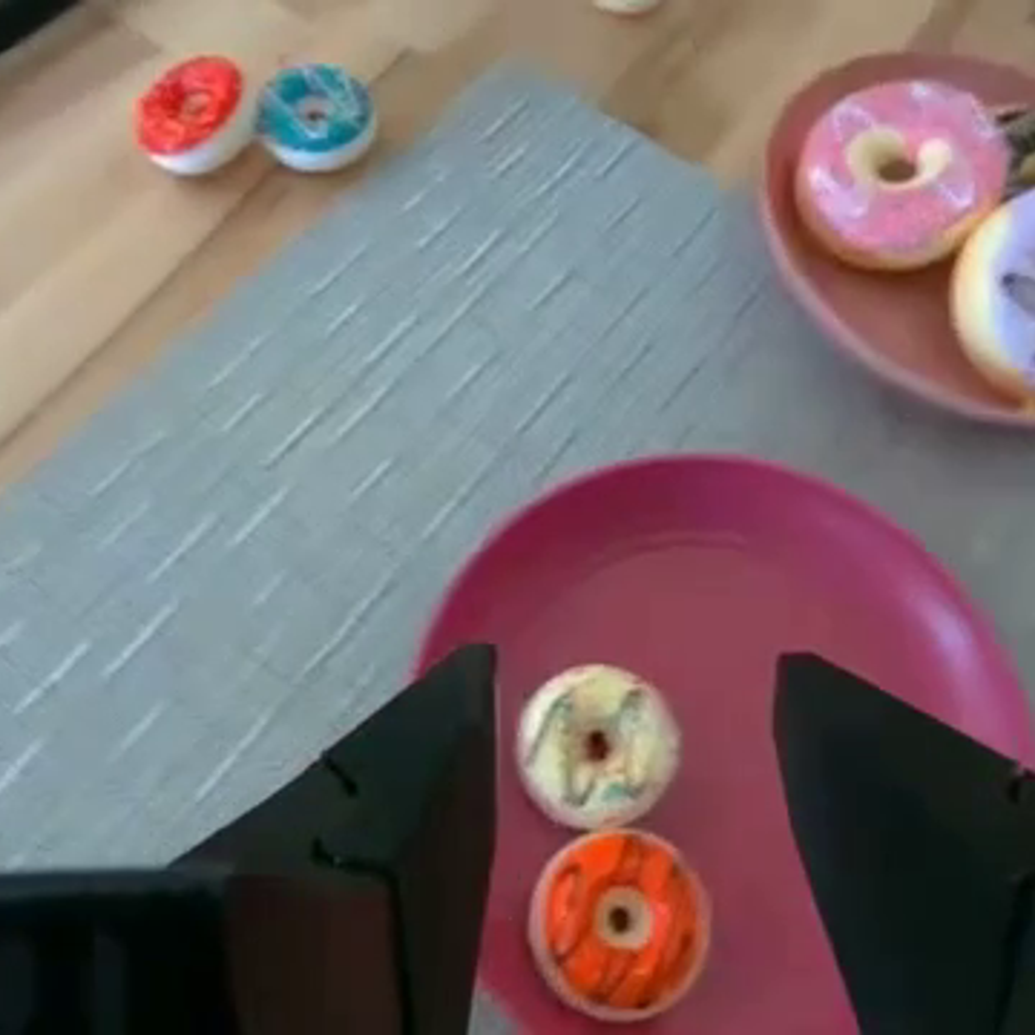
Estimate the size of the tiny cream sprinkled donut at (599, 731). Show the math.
Real span ≈ 4.8 cm
Opposite edges: (598, 665), (598, 826)
Span in pixels = 826 - 665 = 161 px
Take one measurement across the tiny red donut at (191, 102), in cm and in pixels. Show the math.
Real span ≈ 4.9 cm
Opposite edges: (143, 149), (231, 62)
Span in pixels = √((231 - 143)² + (149 - 62)²) = 124 px
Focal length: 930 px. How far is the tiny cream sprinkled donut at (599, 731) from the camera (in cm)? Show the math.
Distance from the camera = focal length · real span / span in pixels = 930 · 4.8 / 161 = 27.7 cm
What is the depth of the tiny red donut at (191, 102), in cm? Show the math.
Distance from the camera = focal length · real span / span in pixels = 930 · 4.9 / 124 = 36.8 cm
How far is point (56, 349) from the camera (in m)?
0.338
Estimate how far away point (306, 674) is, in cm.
30.0
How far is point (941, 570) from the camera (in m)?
0.315
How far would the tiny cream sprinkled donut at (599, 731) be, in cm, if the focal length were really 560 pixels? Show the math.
Distance from the camera = focal length · real span / span in pixels = 560 · 4.8 / 161 = 16.7 cm
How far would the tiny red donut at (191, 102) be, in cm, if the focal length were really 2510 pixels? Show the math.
Distance from the camera = focal length · real span / span in pixels = 2510 · 4.9 / 124 = 99.2 cm
